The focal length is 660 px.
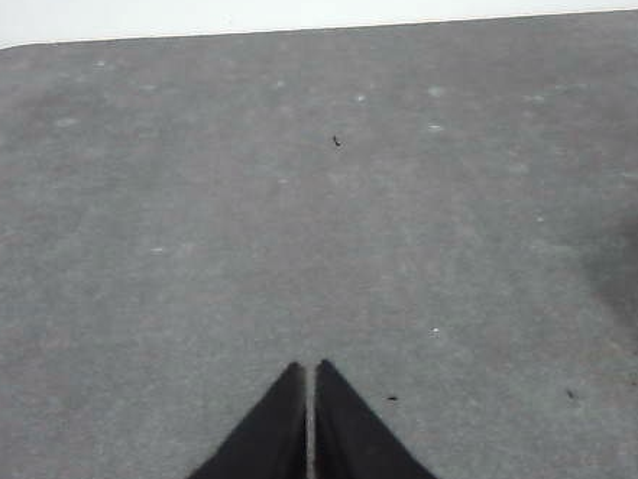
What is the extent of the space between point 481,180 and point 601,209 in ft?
0.24

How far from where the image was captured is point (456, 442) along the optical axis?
0.26 meters

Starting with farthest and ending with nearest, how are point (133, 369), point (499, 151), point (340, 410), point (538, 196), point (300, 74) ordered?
1. point (300, 74)
2. point (499, 151)
3. point (538, 196)
4. point (133, 369)
5. point (340, 410)

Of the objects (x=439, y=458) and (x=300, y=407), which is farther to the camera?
(x=439, y=458)

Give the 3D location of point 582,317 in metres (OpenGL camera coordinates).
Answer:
(0.123, -0.037, -0.311)

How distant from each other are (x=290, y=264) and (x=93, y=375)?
0.374 ft

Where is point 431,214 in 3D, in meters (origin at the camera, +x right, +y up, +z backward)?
(0.067, 0.015, -0.389)

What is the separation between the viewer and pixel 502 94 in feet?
1.75

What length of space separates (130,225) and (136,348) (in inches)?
4.22

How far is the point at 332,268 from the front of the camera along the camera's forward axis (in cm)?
34.8

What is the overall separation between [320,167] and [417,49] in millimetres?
251

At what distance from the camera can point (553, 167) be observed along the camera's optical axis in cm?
43.1

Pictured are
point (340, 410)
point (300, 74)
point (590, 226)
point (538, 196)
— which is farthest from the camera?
point (300, 74)

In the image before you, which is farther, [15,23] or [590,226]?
[15,23]

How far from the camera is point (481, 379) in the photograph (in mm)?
281

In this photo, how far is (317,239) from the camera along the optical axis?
370 millimetres

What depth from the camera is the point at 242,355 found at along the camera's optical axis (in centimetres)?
29.7

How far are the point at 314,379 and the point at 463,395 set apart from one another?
0.204 ft

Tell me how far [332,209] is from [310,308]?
0.301 ft

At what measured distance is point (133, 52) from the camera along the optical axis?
25.65 inches

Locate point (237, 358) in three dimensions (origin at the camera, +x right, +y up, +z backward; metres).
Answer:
(-0.036, -0.053, -0.295)

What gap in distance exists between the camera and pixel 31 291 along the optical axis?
0.34m

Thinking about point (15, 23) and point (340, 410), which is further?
point (15, 23)
